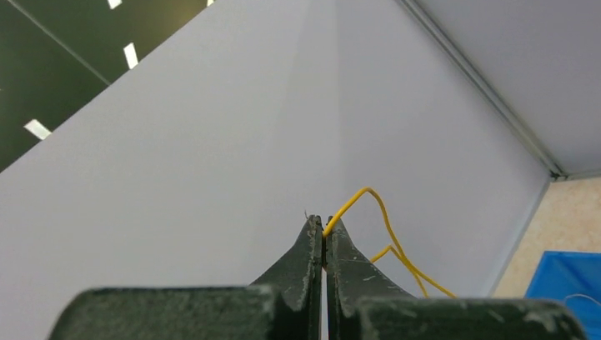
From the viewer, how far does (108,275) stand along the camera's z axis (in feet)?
2.130

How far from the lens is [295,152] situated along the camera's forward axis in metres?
0.783

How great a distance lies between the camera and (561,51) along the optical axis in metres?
0.757

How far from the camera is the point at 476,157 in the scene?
0.932 meters

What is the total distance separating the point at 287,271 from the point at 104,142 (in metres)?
0.693

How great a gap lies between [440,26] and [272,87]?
486mm

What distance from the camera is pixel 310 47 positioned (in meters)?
0.830

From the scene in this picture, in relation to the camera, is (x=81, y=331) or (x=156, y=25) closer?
(x=81, y=331)

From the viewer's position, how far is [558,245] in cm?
79.9

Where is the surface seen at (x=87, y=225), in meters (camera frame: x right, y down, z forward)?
(-0.374, 0.098, 0.653)

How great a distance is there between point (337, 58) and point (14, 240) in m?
0.710

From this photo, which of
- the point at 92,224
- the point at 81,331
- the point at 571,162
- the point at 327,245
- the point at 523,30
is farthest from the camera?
the point at 571,162

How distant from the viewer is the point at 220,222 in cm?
71.7

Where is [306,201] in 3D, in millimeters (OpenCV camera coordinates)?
(14, 68, 775)

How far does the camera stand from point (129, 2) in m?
2.630

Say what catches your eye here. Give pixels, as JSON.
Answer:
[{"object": "yellow cable", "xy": [368, 190]}]

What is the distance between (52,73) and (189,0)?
1078 millimetres

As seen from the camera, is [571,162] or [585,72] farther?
[571,162]
